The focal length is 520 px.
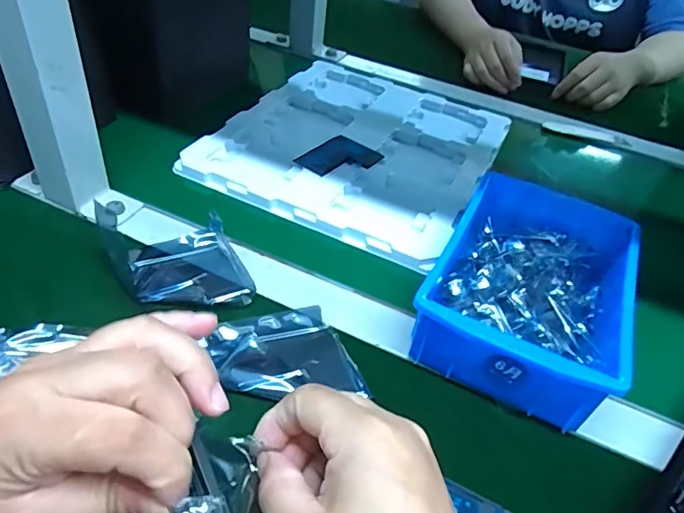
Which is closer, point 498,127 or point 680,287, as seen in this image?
point 680,287

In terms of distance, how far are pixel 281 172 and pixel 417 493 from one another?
15.72 inches

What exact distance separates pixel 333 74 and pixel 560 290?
465 mm

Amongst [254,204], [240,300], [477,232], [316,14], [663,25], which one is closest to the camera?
[240,300]

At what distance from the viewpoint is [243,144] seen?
56.7 cm

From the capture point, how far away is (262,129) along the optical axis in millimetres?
595

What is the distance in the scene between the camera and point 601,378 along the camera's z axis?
0.31 meters

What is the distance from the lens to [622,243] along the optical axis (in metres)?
0.43

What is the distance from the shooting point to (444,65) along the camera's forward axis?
105.6 cm

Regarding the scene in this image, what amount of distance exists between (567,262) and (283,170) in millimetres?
286

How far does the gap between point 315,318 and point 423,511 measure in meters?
0.22

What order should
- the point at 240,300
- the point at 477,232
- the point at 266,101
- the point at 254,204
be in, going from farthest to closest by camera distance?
the point at 266,101
the point at 254,204
the point at 477,232
the point at 240,300

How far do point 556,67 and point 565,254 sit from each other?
1.734 feet

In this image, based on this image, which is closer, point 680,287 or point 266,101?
point 680,287

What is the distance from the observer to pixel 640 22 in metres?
0.96

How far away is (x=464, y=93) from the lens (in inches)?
28.53

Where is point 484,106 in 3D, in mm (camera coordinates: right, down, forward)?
(190, -201, 701)

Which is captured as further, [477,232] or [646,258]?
[646,258]

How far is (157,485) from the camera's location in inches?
6.75

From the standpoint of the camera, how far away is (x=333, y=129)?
0.61m

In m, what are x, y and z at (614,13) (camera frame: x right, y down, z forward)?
(0.495, -0.440, 0.959)

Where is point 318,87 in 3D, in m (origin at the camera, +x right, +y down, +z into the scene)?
(-0.032, -0.227, 0.700)

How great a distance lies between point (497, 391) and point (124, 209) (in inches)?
13.60
